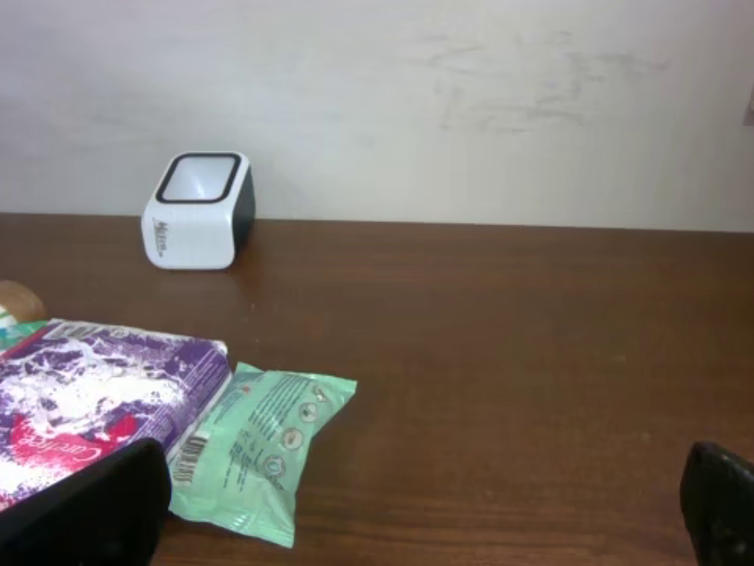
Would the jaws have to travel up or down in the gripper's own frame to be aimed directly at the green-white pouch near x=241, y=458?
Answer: down
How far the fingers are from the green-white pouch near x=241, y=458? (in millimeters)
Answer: 197 millimetres
